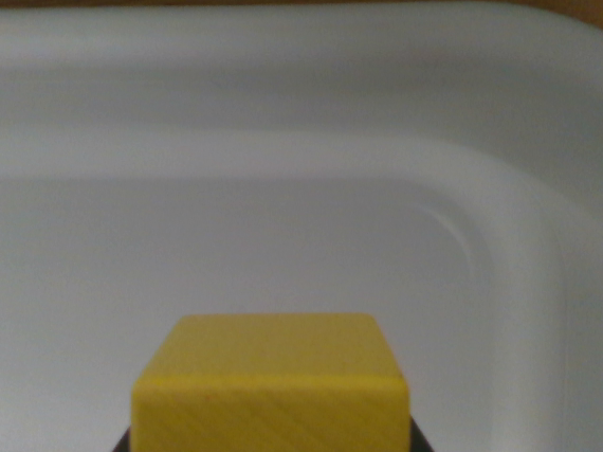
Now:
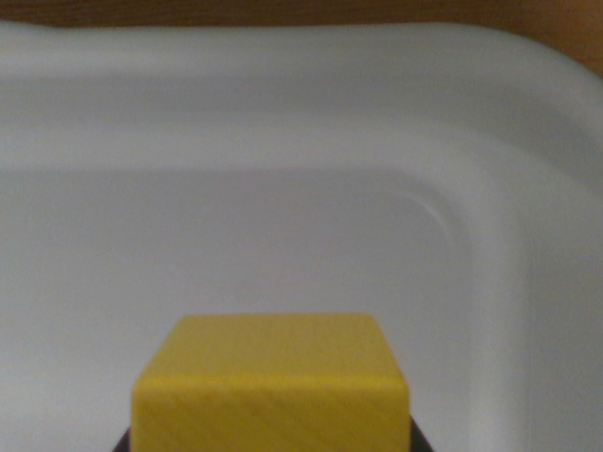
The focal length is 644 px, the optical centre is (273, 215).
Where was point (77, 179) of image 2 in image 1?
[41, 189]
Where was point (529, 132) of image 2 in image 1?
[569, 136]
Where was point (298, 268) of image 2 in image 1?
[296, 291]
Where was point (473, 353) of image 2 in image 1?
[497, 389]
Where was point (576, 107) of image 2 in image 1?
out of view
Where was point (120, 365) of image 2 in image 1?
[91, 402]
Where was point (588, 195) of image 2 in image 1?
out of view
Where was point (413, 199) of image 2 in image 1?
[427, 212]
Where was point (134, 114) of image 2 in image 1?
[106, 114]
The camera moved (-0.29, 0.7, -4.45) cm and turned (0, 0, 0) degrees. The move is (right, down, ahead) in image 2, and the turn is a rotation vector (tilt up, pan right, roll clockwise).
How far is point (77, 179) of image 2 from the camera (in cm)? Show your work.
In image 1: (41, 189)
Lens distortion: small
Without the rotation = (41, 189) rotated by (0, 0, 0) degrees = (41, 189)
Disparity in x = 41 - 77 = -36 px
Pixels from centre = 41 - 273 = -232 px
Depth = (focal length * move right - pixels from centre * move ahead) / disparity = (644 * (-0.29) - (-232) * (-4.45)) / (-36) = (-186.76 - 1032.4) / (-36) = -1219.16 / (-36) = 33.9 cm
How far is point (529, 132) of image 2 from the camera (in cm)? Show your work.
In image 1: (569, 136)
Lens distortion: small
Without the rotation = (569, 136) rotated by (0, 0, 0) degrees = (569, 136)
Disparity in x = 569 - 529 = 40 px
Pixels from centre = 569 - 273 = 296 px
Depth = (focal length * move right - pixels from centre * move ahead) / disparity = (644 * (-0.29) - 296 * (-4.45)) / 40 = (-186.76 - (-1317.2)) / 40 = 1130.44 / 40 = 28.3 cm
